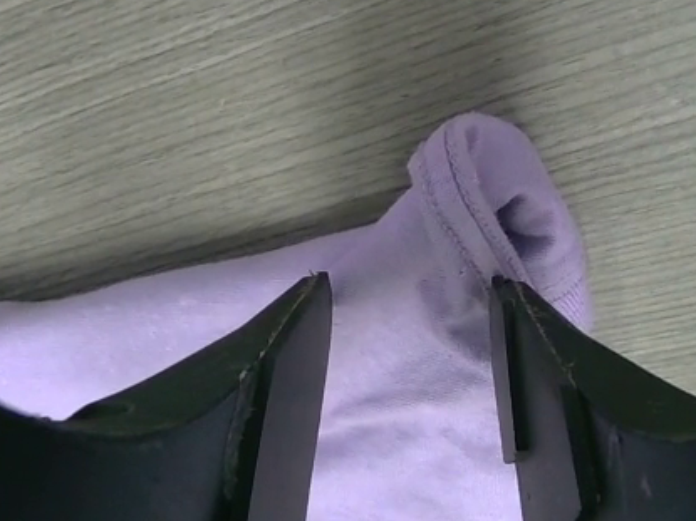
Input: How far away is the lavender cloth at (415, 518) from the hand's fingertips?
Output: 98 mm
